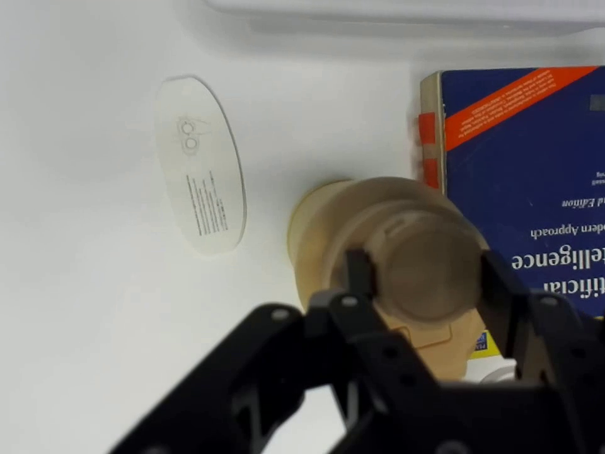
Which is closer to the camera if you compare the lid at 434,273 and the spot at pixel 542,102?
The lid at 434,273.
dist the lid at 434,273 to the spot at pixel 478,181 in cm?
24.6 centimeters.
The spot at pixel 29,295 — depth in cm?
40.8 centimeters.
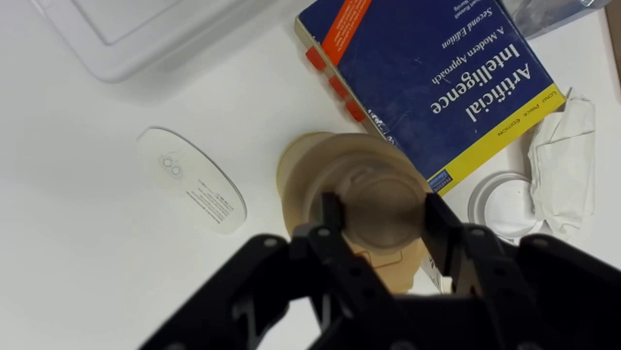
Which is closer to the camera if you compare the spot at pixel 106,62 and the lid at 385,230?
The lid at 385,230.
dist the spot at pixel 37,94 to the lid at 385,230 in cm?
42.4 centimeters.
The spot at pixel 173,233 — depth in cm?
41.4 centimeters.
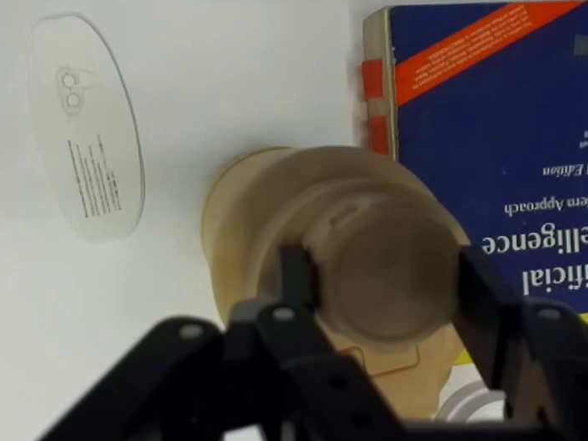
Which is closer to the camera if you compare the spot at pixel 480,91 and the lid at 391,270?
The lid at 391,270.
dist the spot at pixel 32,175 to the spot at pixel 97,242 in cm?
6.2 centimeters.
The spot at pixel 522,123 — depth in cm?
42.3 centimeters.
